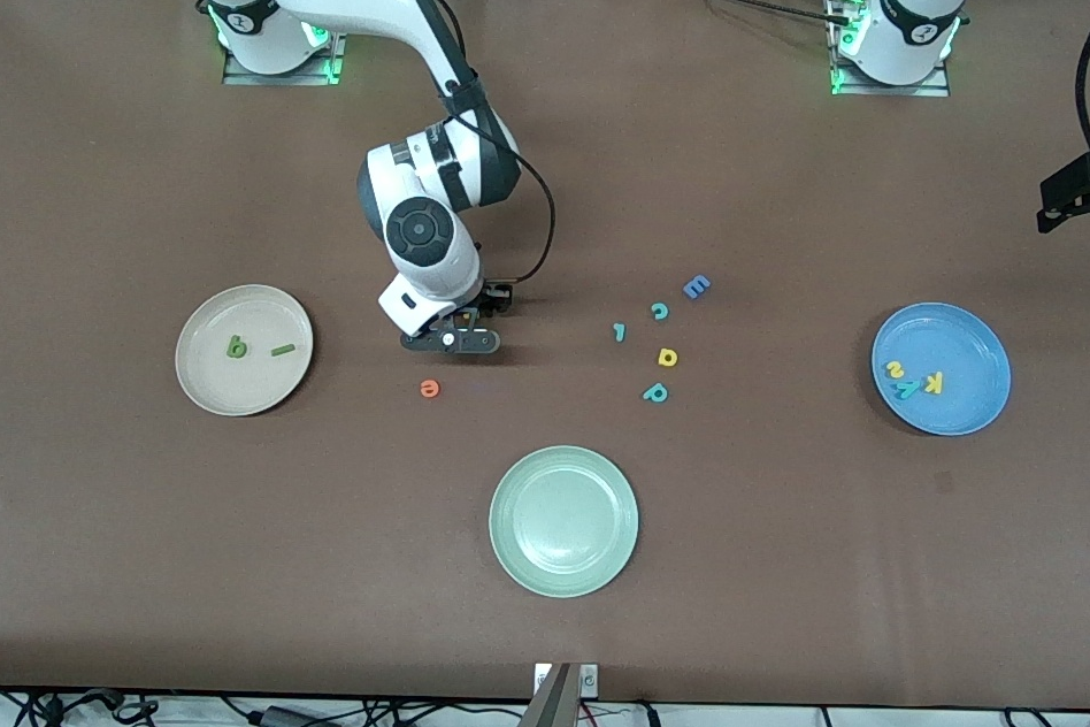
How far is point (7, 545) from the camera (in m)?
1.016
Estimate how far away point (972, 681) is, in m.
0.965
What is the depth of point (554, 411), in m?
1.082
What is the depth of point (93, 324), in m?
1.128
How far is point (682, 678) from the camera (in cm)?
96.8
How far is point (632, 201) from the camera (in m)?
1.191
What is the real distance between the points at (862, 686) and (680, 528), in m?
0.300
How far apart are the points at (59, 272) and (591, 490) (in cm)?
88.1
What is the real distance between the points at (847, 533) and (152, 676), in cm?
93.2
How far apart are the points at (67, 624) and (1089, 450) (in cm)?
141.4
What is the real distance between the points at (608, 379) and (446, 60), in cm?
50.9
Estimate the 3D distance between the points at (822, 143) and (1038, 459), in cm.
57.4
